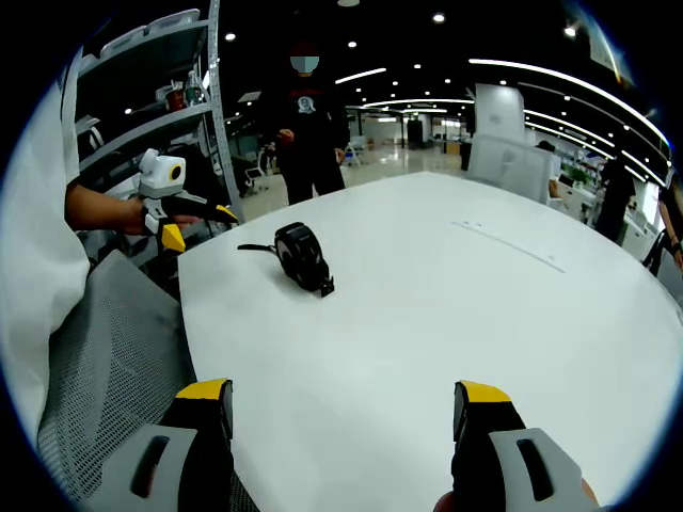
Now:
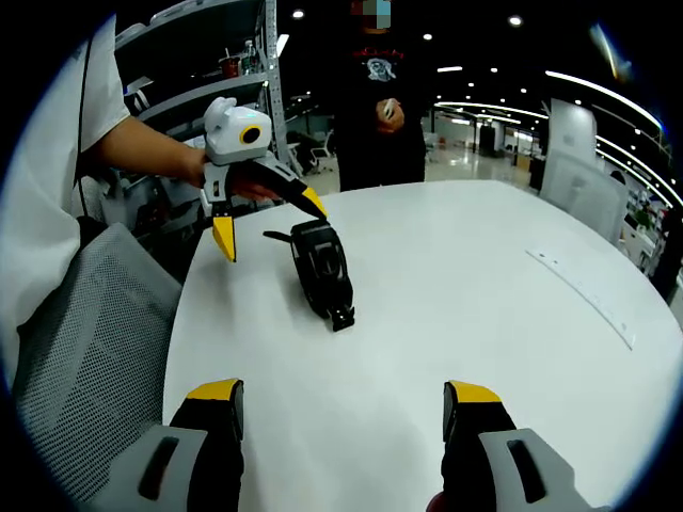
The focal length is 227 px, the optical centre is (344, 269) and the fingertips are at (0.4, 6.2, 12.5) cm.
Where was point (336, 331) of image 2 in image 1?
[324, 296]
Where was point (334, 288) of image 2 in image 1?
[315, 267]
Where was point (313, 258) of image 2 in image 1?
[299, 247]
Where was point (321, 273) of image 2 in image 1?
[307, 256]
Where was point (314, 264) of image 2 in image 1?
[300, 250]
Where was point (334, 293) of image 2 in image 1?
[316, 271]
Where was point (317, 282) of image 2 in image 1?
[304, 263]
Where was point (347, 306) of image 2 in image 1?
[327, 277]
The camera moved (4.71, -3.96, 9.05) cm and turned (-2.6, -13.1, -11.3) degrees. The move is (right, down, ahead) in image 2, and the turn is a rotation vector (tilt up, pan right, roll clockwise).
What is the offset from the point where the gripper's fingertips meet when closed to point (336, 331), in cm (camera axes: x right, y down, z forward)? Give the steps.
In image 1: (324, 296)
Lens distortion: small
Without the rotation = (324, 296) rotated by (2.6, 13.1, 11.3) degrees = (372, 286)
Disparity in y = 286 - 331 = -45 px
Pixels from centre = 286 - 269 = 17 px
Depth = (focal length * move down - pixels from centre * move ahead) / disparity = (227 * (-3.96) - 17 * 9.05) / (-45) = (-898.92 - 153.85) / (-45) = -1052.77 / (-45) = 23.4 cm
Right of the camera ≈ -0.9 cm
Down from the camera ≈ 6.5 cm
Offset = (right, down, depth) - fingertips = (-0.9, 6.5, 23.4) - (0.4, 6.2, 12.5) = (-1.3, 0.3, 10.9) cm
Between the fingers? no
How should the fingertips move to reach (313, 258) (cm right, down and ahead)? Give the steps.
In image 1: (299, 247)
Lens distortion: small
Without the rotation = (299, 247) rotated by (2.6, 13.1, 11.3) degrees = (357, 234)
Disparity in x = 357 - 313 = 44 px
Pixels from centre = 357 - 344 = 13 px
Depth = (focal length * move right - pixels from centre * move ahead) / disparity = (227 * 4.71 - 13 * 9.05) / 44 = (1069.17 - 117.65) / 44 = 951.52 / 44 = 21.6 cm
Right of the camera ≈ -3.1 cm
Down from the camera ≈ -1.1 cm
Offset = (right, down, depth) - fingertips = (-3.1, -1.1, 21.6) - (0.4, 6.2, 12.5) = (-3.5, -7.3, 9.1) cm
Between the fingers? no
